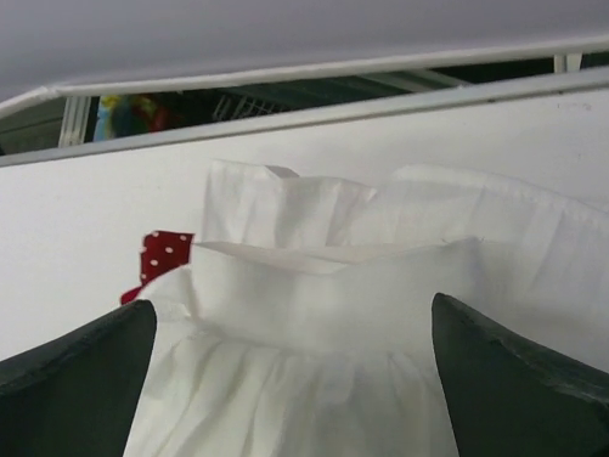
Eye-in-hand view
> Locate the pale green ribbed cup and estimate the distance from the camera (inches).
no pale green ribbed cup in view
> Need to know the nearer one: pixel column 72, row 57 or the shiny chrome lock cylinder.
not in view
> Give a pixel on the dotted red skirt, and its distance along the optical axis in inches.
column 163, row 253, 11.2 in
